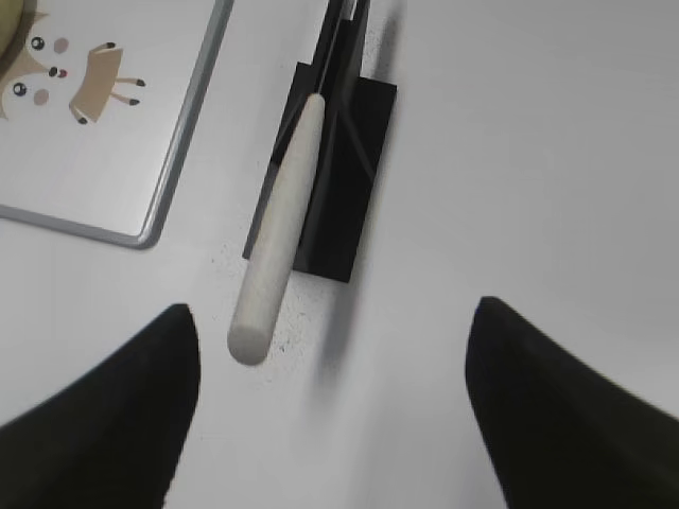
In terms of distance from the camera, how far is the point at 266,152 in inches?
15.41

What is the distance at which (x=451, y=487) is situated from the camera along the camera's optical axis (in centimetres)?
35.2

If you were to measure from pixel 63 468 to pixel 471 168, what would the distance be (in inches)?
14.29

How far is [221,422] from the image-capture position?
35.6cm

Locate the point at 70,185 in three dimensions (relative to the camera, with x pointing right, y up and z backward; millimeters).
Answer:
(-195, 36, -377)

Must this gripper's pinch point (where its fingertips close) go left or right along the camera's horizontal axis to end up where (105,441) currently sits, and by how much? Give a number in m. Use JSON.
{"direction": "left", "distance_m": 0.032}

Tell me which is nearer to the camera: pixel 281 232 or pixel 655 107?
pixel 281 232

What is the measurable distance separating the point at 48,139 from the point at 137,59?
8.7cm

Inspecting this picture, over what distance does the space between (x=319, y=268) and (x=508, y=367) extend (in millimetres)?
278

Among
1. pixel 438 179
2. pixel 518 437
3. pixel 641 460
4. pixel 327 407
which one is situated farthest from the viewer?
pixel 438 179

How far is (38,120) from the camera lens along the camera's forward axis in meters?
0.385

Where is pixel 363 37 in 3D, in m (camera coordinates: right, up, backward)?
(0.013, 0.119, -0.316)

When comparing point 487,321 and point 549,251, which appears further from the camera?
point 549,251

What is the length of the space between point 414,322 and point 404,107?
0.163 meters

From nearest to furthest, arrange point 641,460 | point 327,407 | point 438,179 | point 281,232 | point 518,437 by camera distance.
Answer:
point 641,460, point 518,437, point 281,232, point 327,407, point 438,179

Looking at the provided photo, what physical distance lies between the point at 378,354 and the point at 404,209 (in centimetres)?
10.7

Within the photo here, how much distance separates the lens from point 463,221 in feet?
1.263

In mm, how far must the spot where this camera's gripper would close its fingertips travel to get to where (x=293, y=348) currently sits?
253

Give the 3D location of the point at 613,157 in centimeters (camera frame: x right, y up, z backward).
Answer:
(20.5, 5.8, -39.6)

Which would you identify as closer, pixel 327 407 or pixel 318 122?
pixel 318 122

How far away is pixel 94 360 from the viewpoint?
36.0 centimetres

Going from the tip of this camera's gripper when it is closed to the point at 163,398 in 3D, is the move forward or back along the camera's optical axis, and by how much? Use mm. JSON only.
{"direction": "back", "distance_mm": 23}

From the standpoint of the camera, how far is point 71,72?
392mm

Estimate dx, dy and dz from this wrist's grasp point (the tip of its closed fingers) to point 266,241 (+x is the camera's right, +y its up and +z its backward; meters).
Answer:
(-0.032, 0.023, -0.107)

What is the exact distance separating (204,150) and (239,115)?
0.123ft

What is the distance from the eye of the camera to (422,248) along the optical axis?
38.1cm

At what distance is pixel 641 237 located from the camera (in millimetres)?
386
